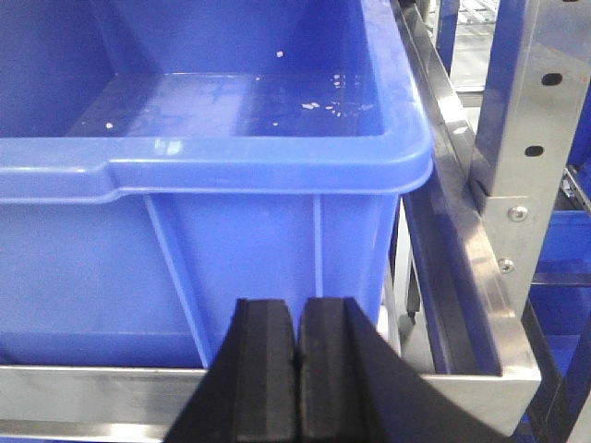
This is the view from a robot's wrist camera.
**Question:** I need to know which of the surface at (56, 427) and the surface at (72, 68) is farther from the camera.
**Answer:** The surface at (72, 68).

**Question:** Could you work out the distance between the surface at (284, 264) and the surface at (72, 68)? Use mm.
**Answer:** ~434 millimetres.

**Question:** What distance separates the surface at (590, 339) from the surface at (581, 390)? Use mm.
**Answer:** ~46 millimetres.

**Question:** As seen in the photo, which lies farther from the camera: the surface at (590, 339) or the surface at (284, 264)?
**Answer:** The surface at (590, 339).

**Question:** Using depth, how far is the surface at (56, 427) from the surface at (512, 69)? Use mm.
**Answer:** ~372 millimetres.

**Question:** How much more distant than the surface at (511, 139) is the surface at (581, 390)? Use mm.
**Answer:** ~95 millimetres.

**Question:** Find the distance between the surface at (512, 69) and the camera. Use mm.
**Answer:** ~292 millimetres.

